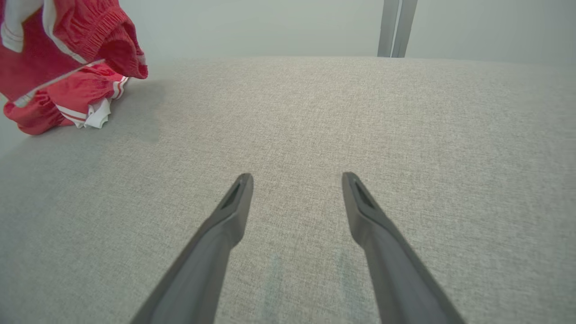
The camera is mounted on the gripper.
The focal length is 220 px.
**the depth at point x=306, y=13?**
It's about 24.0 inches away.

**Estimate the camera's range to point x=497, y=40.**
That's 20.1 inches.

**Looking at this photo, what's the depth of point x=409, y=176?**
Approximately 7.4 inches.

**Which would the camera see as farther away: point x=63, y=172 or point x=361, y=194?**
My answer is point x=63, y=172.

